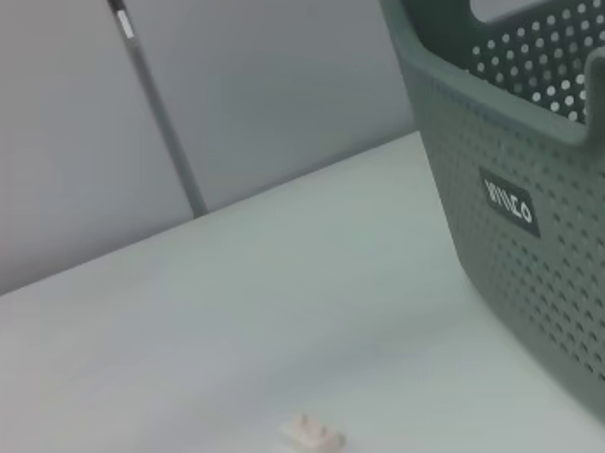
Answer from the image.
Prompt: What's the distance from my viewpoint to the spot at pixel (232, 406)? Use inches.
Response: 23.5 in or so.

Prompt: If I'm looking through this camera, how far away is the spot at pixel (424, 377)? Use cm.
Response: Looks like 56.2 cm.

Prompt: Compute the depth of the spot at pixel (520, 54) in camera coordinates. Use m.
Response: It's about 0.631 m away.

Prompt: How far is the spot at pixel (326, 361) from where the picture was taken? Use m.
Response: Depth: 0.607 m.

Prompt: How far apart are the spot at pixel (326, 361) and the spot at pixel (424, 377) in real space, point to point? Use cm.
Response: Somewhere around 6.8 cm.

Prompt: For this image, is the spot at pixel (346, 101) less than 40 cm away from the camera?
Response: No.

